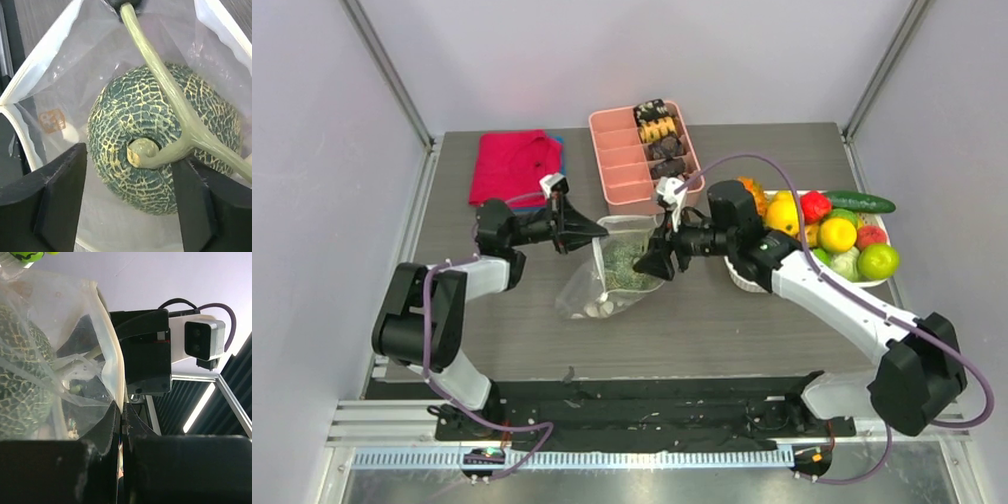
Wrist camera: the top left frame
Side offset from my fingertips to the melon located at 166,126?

right: 0.020 meters

